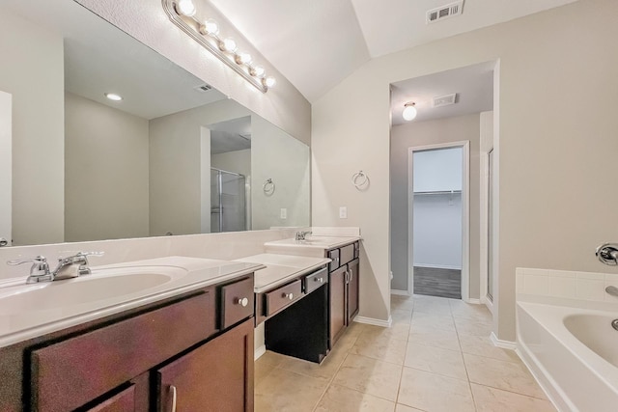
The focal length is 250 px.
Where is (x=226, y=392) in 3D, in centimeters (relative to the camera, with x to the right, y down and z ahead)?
(-30, 67, 90)

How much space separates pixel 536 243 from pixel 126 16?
2912mm

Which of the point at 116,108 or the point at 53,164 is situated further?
the point at 116,108

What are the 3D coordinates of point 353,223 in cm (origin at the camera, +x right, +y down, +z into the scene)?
(46, 18, 257)

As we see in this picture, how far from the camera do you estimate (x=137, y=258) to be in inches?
45.1

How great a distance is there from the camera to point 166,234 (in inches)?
51.2

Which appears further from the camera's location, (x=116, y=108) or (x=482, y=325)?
(x=482, y=325)

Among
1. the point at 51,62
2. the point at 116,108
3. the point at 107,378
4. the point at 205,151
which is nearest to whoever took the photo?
the point at 107,378

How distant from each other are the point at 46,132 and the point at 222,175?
2.83 feet

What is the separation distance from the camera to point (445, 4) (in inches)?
74.0

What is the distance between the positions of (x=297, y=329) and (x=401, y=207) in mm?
2285

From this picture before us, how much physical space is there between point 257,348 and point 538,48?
10.3ft

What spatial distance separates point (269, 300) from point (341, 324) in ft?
3.70

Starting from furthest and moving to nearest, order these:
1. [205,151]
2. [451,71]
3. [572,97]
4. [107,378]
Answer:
[451,71] > [572,97] > [205,151] > [107,378]

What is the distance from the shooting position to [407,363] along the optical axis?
5.92 feet

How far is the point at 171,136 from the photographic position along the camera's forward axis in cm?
137

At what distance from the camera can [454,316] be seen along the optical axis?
265 centimetres

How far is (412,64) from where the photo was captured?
2352 mm

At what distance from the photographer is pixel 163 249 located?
1262 millimetres

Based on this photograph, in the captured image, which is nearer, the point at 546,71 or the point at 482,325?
the point at 546,71

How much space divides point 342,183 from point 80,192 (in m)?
2.05

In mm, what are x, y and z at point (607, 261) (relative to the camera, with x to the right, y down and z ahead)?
(2084, 391, 1761)

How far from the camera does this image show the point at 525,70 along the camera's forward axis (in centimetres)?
199
